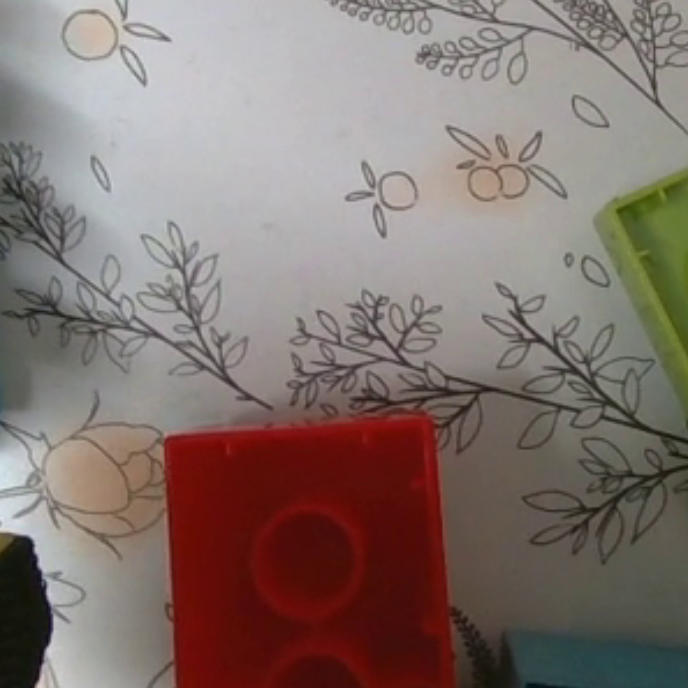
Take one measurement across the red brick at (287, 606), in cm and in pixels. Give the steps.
Real span ≈ 3.1 cm
Endpoints: (173, 612), (446, 598)
Span in pixels = √((446 − 173)² + (612 − 598)²) = 273 px
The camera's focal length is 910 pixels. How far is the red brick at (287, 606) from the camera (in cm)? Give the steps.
Depth = focal length × real span ÷ span in pixels = 910 × 3.1 ÷ 273 = 10.3 cm
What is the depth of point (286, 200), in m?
0.133
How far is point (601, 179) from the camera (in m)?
0.133
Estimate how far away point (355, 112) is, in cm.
13.5
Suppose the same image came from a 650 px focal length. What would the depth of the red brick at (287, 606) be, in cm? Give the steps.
Depth = focal length × real span ÷ span in pixels = 650 × 3.1 ÷ 273 = 7.4 cm
